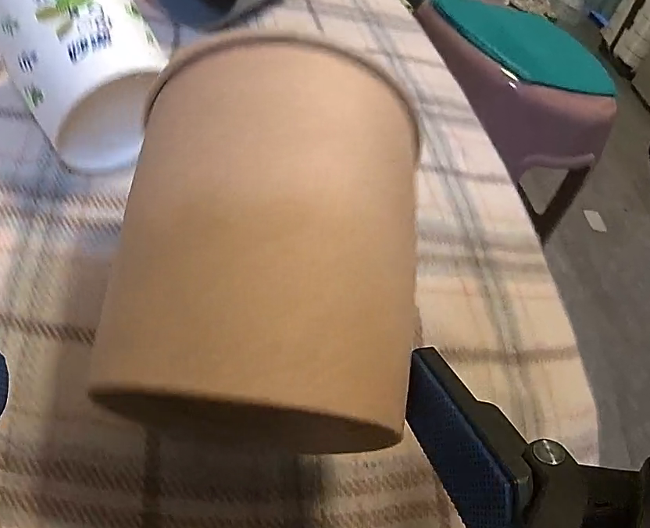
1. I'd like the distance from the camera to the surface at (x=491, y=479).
The photo places the surface at (x=491, y=479) at a depth of 7.7 cm.
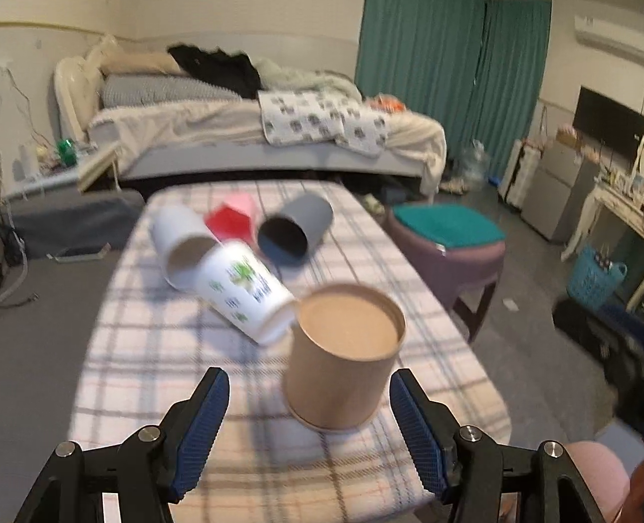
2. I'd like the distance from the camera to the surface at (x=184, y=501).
The photo places the surface at (x=184, y=501) at a depth of 14.5 cm.
